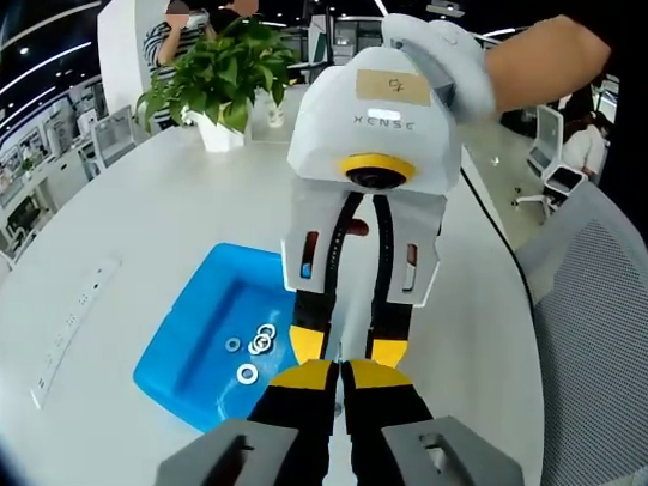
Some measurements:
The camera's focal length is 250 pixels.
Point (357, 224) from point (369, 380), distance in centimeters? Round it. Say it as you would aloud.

ten centimetres

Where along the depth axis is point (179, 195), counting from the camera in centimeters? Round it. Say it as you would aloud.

forty-four centimetres

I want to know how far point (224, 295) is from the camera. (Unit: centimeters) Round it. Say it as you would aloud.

twenty-six centimetres

